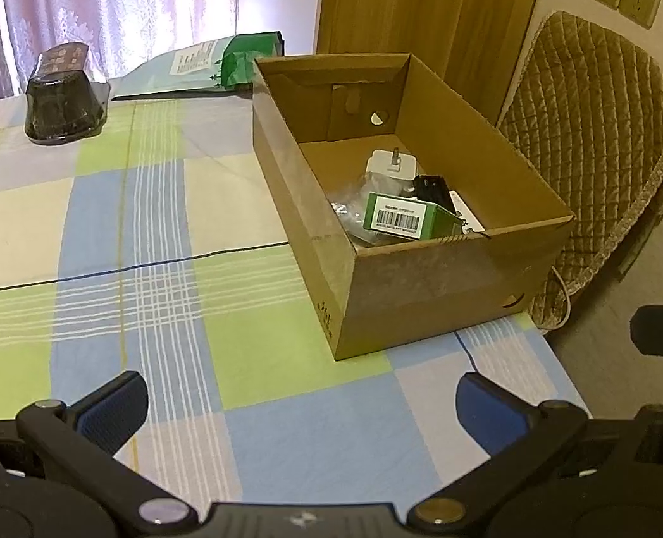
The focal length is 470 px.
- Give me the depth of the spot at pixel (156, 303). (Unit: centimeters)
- ~41.6 cm
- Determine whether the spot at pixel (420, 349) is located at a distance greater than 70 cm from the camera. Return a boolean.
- False
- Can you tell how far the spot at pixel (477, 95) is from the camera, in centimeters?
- ~101.4 cm
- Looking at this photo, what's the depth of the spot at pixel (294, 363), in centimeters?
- ~39.2 cm
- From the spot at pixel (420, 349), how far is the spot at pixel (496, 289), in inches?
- ~3.4 in
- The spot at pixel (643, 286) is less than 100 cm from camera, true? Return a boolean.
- True
